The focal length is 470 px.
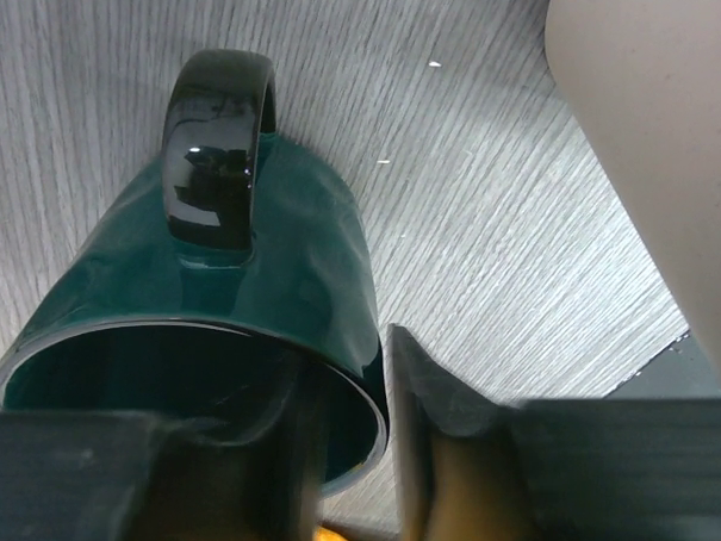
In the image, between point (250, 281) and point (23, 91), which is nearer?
point (250, 281)

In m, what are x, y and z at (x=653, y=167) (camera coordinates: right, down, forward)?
(0.046, -0.016, 0.072)

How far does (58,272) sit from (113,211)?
0.097 metres

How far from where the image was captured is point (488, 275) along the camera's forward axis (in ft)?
0.638

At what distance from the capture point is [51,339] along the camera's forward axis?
84 millimetres

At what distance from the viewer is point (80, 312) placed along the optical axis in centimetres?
8.5

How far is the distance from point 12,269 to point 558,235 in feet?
0.705

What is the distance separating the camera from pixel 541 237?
0.182m

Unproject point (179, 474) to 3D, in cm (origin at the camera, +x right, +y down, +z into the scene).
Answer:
(-1.5, 1.7, 3.9)

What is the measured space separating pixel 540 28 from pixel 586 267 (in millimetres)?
102

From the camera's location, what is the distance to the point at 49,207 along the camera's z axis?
0.166 meters

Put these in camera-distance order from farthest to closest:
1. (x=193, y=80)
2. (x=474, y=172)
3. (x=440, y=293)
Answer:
1. (x=440, y=293)
2. (x=474, y=172)
3. (x=193, y=80)

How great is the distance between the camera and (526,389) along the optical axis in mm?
254

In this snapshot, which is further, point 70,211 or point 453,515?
point 70,211

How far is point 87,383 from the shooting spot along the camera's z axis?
0.415 ft

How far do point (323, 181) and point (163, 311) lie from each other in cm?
7.0

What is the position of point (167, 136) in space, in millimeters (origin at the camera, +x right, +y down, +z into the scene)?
(-33, -23, 80)

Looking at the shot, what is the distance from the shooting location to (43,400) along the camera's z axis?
111mm

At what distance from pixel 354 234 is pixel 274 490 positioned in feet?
0.286

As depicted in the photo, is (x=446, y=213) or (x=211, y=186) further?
(x=446, y=213)

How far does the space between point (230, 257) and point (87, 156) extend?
9.4 cm

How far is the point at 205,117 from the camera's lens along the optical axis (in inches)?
3.15

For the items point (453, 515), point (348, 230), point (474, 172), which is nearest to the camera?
point (453, 515)
